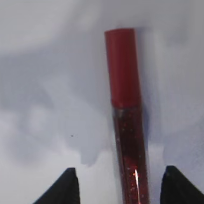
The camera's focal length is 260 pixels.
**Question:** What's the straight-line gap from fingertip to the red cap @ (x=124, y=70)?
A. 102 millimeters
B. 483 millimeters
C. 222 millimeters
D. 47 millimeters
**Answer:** D. 47 millimeters

